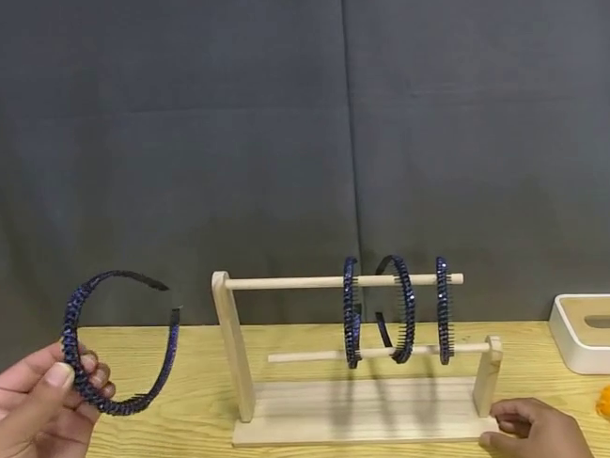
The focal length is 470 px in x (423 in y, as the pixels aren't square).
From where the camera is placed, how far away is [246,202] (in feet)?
2.099

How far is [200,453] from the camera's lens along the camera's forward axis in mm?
584

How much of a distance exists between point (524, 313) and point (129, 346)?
2.033ft

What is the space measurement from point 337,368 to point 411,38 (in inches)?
18.66

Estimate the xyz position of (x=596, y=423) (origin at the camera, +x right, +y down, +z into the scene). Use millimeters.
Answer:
(369, 271, 551)

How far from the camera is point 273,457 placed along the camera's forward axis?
0.564 m

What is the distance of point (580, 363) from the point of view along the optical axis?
0.607 metres

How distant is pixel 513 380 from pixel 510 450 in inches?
5.47

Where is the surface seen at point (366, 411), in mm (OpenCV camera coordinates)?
(81, 263, 595)

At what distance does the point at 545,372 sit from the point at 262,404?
1.314 feet

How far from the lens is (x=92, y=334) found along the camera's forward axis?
77.2 centimetres

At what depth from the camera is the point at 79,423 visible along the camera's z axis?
1.207ft

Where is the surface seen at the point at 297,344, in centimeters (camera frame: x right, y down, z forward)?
(-1.0, 19.9, 72.7)

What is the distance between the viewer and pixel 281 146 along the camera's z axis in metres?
0.590

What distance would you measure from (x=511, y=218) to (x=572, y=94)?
0.182 m

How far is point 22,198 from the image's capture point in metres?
0.651

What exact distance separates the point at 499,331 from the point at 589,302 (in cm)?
13.9

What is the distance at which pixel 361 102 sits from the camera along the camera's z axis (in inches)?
21.54
